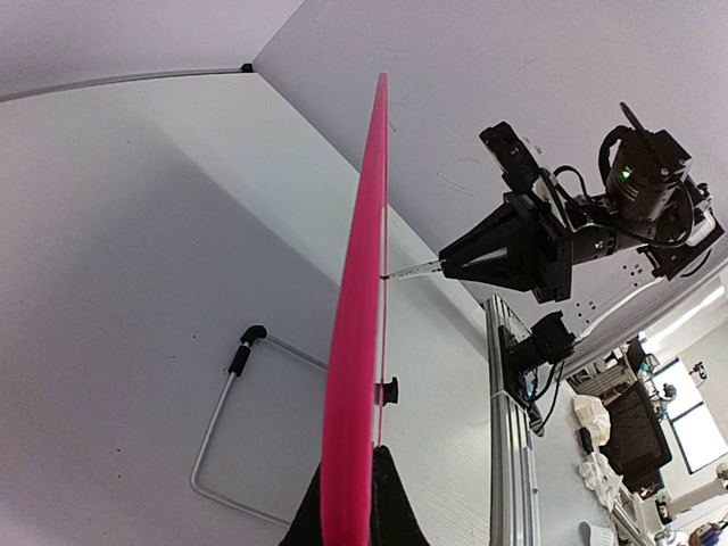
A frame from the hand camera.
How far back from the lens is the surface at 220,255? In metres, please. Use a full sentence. The surface at 220,255 is at a depth of 0.355 metres.
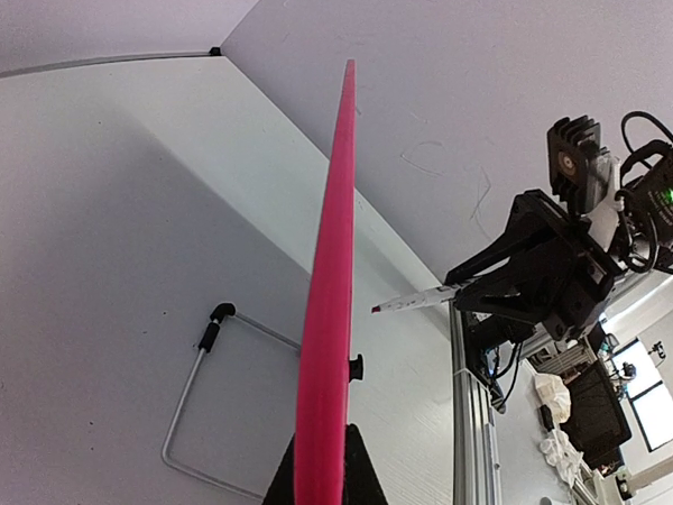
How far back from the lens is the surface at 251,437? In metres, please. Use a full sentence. The surface at 251,437 is at a depth of 0.271 metres.
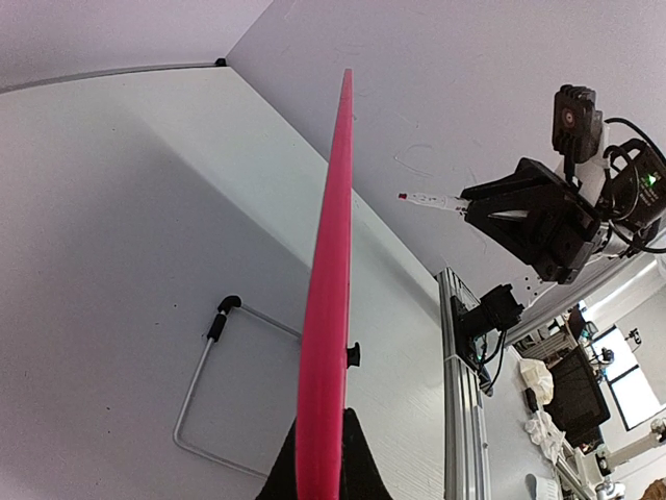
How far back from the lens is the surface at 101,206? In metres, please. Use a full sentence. The surface at 101,206 is at a depth of 0.281 metres.
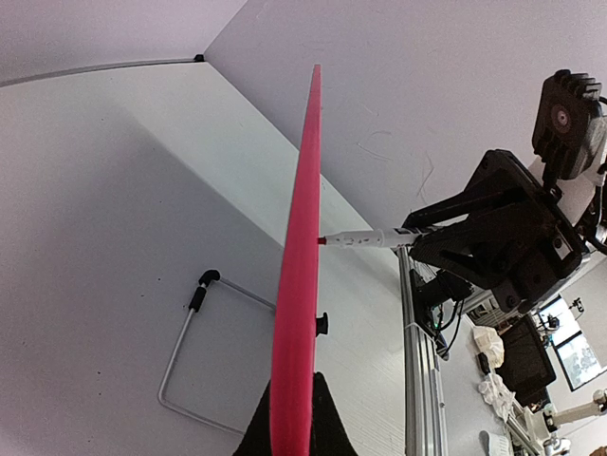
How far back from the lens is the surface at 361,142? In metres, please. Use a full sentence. The surface at 361,142 is at a depth of 0.743 metres.
